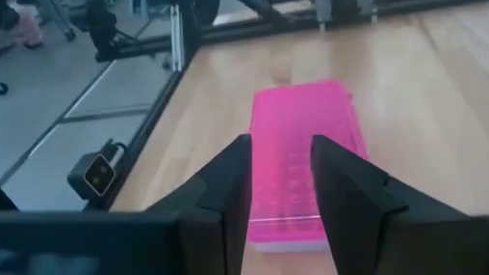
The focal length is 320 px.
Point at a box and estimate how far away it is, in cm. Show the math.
Location: (303, 111)
Edges: (306, 251), (309, 83)
Span in pixels = √((309 - 306)² + (251 - 83)²) = 168 px
Physical span ≈ 20.0 cm
Depth = focal length · physical span / span in pixels = 320 · 20.0 / 168 = 38.1 cm
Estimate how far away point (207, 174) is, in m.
0.076
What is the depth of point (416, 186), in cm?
33.1
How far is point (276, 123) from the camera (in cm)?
36.3
